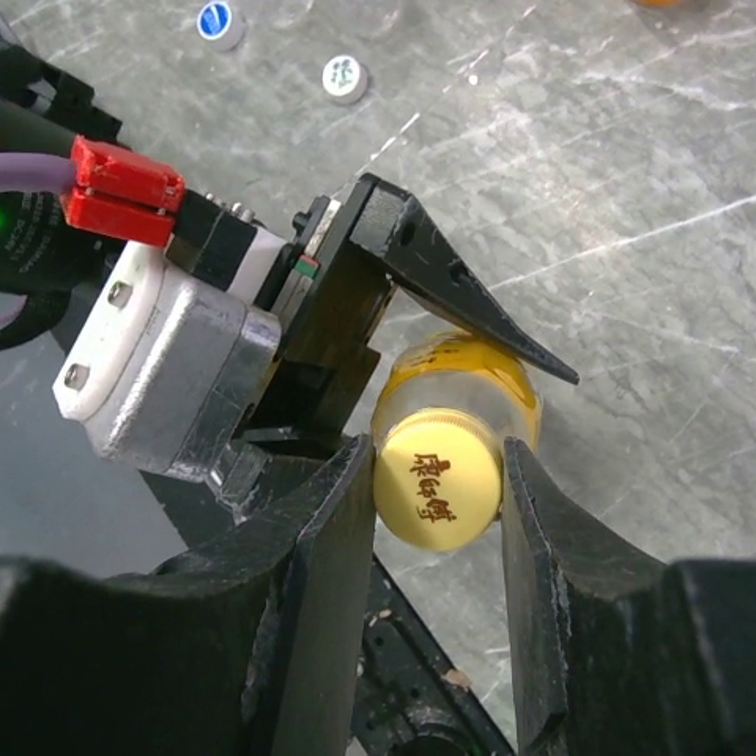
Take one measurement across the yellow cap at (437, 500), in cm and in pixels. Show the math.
True size ~ 3.3 cm
Opposite edges: (437, 410), (437, 550)
Apparent size = 550 - 410 = 140 px
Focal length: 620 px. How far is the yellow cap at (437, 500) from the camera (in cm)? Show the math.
Depth = focal length * true size / apparent size = 620 * 3.3 / 140 = 14.6 cm
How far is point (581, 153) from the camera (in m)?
0.395
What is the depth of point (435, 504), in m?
0.141
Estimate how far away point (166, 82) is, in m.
0.481
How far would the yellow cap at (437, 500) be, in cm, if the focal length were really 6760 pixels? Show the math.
Depth = focal length * true size / apparent size = 6760 * 3.3 / 140 = 159.3 cm
